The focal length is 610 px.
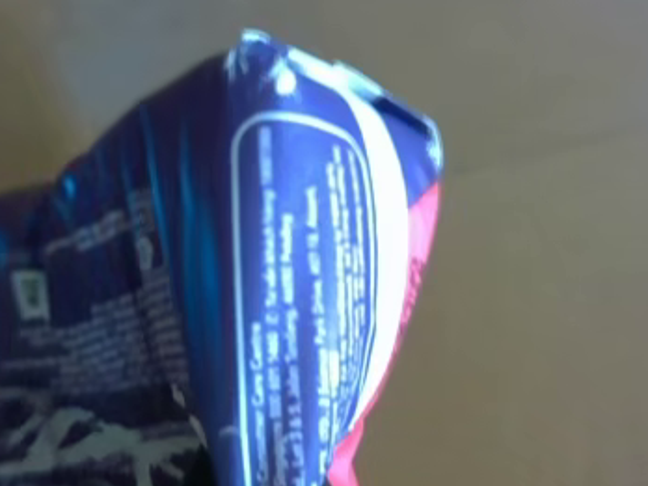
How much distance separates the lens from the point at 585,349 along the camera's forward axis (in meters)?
0.315

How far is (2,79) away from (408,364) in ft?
0.845

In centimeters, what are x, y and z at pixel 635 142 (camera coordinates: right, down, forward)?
(12.5, -4.0, 26.0)

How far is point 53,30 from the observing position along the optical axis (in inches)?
10.52

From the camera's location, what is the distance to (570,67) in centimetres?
24.9

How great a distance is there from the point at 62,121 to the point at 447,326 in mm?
222

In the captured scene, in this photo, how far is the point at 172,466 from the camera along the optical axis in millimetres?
85

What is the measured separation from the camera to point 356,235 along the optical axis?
0.078 metres

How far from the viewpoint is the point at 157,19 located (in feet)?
0.850

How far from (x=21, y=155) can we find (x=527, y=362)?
0.286 metres

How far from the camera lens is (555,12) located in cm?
23.9

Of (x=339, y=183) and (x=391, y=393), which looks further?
(x=391, y=393)

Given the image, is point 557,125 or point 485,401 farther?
point 485,401

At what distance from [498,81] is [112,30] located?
0.549ft

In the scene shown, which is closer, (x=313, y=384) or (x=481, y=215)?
(x=313, y=384)

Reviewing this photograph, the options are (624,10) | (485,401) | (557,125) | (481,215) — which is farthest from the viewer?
(485,401)

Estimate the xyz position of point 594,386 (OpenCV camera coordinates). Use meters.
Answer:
(0.138, 0.074, 0.326)

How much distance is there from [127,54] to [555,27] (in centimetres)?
17.9

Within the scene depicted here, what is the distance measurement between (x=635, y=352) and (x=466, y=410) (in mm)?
90

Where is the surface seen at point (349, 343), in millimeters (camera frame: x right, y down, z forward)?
(3, 12, 75)

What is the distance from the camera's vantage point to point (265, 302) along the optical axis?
70 mm

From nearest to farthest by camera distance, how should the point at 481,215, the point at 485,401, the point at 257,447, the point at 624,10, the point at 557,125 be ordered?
the point at 257,447, the point at 624,10, the point at 557,125, the point at 481,215, the point at 485,401

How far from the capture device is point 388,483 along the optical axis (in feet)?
1.281
